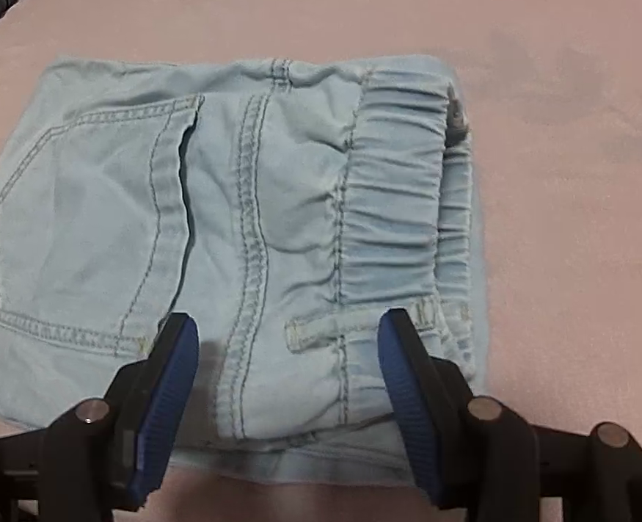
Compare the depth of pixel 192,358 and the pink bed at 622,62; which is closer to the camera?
pixel 192,358
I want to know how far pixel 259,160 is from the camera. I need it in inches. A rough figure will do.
6 in
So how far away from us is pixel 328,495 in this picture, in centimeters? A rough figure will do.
13 cm
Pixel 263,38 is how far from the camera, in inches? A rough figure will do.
11 in
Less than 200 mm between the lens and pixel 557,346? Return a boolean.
true
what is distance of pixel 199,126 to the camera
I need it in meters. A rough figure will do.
0.15 m
